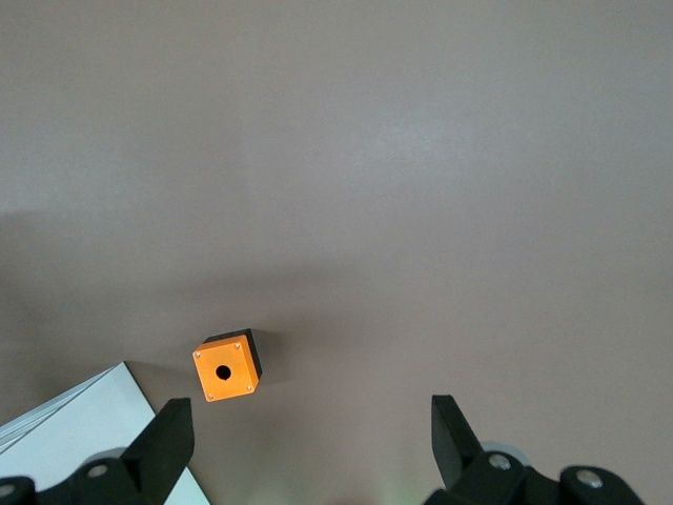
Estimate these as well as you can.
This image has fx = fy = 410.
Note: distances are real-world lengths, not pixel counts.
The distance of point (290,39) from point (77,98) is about thirty-two centimetres.
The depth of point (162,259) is sixty-two centimetres.
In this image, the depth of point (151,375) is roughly sixty-five centimetres.
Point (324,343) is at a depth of sixty-three centimetres.
